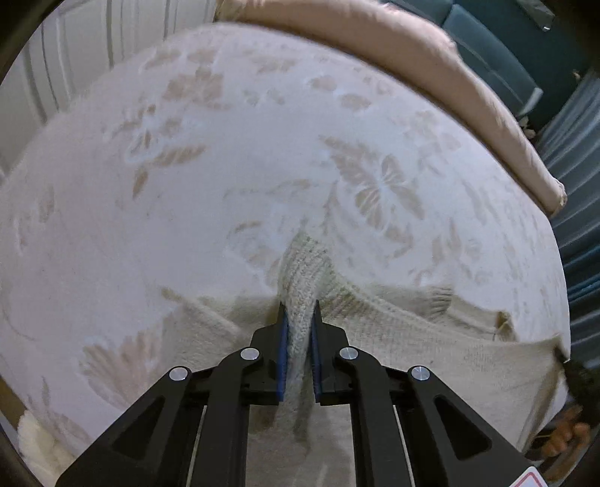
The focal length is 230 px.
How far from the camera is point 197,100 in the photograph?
0.22m

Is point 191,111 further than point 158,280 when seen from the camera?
Yes

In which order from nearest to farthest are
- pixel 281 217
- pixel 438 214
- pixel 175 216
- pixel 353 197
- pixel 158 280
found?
pixel 158 280 < pixel 175 216 < pixel 281 217 < pixel 353 197 < pixel 438 214

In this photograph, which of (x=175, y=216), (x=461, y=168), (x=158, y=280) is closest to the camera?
(x=158, y=280)

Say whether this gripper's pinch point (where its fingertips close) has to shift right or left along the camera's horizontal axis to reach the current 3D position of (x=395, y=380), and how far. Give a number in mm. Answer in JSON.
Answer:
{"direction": "right", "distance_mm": 33}

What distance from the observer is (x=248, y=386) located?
0.07 metres

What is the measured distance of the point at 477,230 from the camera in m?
0.29

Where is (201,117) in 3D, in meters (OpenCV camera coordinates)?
(-0.111, -0.149, 0.207)

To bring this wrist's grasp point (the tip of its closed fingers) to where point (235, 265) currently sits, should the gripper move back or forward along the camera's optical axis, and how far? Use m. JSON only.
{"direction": "forward", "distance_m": 0.031}

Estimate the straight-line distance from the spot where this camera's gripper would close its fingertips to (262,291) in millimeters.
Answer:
41

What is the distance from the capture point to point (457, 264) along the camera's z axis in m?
0.24

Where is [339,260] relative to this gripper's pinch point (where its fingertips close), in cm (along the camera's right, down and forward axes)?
(3.2, -2.7, 6.0)

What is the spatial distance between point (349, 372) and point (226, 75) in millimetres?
374

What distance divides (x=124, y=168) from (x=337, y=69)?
44.2 centimetres

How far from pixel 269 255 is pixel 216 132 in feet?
0.47

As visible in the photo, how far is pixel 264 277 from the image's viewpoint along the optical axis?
0.542ft

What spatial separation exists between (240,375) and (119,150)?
237mm

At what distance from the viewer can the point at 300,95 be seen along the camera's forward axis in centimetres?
27.8

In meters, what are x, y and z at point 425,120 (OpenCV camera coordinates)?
(0.276, -0.291, 0.397)

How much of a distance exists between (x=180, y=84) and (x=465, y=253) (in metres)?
0.45

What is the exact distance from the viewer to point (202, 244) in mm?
159

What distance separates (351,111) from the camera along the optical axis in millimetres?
301

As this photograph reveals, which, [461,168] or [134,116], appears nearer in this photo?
[134,116]

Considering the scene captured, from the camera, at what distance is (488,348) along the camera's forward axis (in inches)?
7.55

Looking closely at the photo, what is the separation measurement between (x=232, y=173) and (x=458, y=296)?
0.27 meters

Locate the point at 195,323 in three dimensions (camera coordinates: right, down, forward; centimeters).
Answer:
(-7.0, 4.8, 13.6)

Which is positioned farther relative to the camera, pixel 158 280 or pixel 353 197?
pixel 353 197
